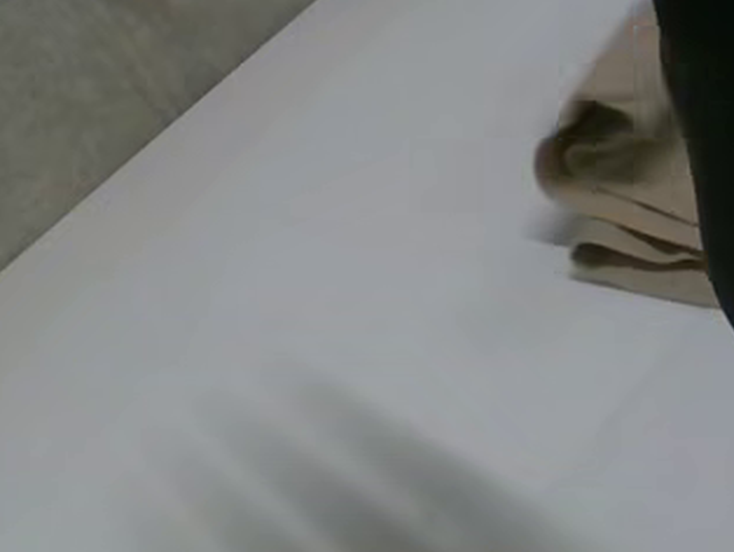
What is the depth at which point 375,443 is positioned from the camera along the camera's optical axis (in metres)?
0.308

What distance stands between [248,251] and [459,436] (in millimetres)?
214

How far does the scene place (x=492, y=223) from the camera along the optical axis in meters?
0.371

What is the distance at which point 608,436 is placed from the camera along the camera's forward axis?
0.261m

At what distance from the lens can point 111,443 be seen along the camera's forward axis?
396 mm

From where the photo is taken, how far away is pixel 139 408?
0.408m

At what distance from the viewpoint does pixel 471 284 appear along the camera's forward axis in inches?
13.71

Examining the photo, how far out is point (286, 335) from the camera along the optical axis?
38.8 cm

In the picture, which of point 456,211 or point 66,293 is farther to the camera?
point 66,293

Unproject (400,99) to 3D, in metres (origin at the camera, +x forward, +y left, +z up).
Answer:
(0.518, -0.018, 0.099)

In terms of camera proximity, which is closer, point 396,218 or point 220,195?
point 396,218

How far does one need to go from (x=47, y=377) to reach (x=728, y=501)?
365 mm

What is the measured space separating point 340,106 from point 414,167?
13.5 cm

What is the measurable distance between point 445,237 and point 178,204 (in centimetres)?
25.6

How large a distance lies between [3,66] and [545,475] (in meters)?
0.558

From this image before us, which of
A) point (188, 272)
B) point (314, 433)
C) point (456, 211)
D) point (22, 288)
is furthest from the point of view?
point (22, 288)

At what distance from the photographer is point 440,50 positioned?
54.1cm

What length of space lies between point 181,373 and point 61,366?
4.46 inches

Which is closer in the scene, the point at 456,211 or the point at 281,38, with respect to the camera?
the point at 456,211

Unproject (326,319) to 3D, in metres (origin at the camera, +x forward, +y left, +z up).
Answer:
(0.382, 0.018, -0.018)

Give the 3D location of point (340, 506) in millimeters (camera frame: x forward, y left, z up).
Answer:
(293, 9, -73)

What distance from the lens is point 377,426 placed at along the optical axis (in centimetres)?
31.4

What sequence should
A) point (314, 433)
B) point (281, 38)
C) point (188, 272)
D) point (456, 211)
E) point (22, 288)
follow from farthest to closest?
point (281, 38) → point (22, 288) → point (188, 272) → point (456, 211) → point (314, 433)
